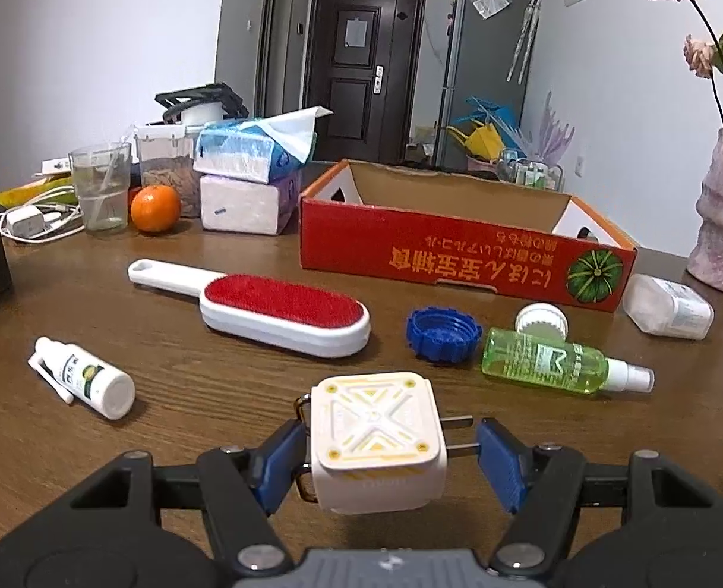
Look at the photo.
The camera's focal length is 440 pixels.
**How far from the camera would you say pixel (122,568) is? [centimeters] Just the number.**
4.9

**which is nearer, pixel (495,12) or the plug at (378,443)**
plug at (378,443)

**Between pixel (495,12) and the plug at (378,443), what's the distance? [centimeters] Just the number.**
315.2

